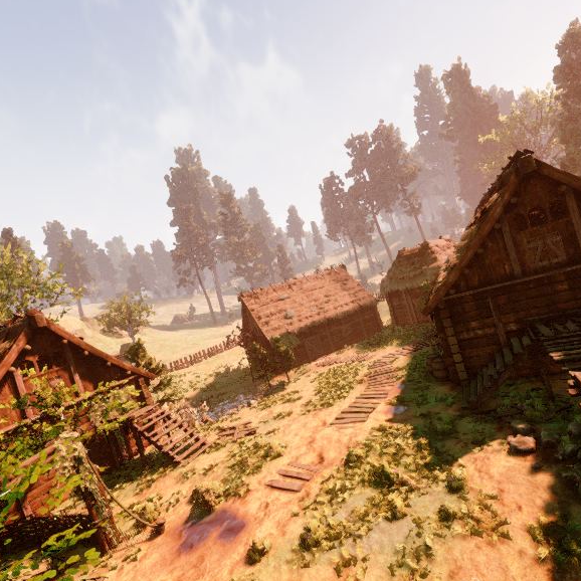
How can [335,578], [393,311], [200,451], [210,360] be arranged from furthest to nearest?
[210,360] → [393,311] → [200,451] → [335,578]

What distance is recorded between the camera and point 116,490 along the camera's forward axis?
42.3 ft

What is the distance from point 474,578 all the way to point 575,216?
38.1 ft

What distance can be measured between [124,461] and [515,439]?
652 inches

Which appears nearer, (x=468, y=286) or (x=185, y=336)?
(x=468, y=286)

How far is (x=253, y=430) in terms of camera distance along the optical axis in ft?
47.6

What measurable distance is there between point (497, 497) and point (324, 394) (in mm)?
10723

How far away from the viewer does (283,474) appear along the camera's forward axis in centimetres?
1022

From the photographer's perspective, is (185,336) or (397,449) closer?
(397,449)

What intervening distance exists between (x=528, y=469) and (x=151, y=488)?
1223 centimetres

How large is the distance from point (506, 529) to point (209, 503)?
7658mm

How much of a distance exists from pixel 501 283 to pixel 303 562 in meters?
10.9

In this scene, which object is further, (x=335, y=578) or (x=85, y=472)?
(x=85, y=472)

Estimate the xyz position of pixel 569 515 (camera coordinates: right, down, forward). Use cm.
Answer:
(506, 408, 560)

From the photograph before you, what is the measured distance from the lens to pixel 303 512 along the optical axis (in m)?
8.28

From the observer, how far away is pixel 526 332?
10792 mm

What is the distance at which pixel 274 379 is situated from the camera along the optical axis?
2748 centimetres

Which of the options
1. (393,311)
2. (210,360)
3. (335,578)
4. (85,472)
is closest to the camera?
(335,578)

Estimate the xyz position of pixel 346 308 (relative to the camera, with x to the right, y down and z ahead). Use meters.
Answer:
(5.54, 1.78, 31.46)

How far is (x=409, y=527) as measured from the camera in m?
6.73

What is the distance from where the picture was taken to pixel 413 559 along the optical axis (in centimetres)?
600

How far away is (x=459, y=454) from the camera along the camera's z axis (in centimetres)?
834

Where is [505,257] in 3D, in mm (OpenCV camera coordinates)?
(8201, -1227, 12025)
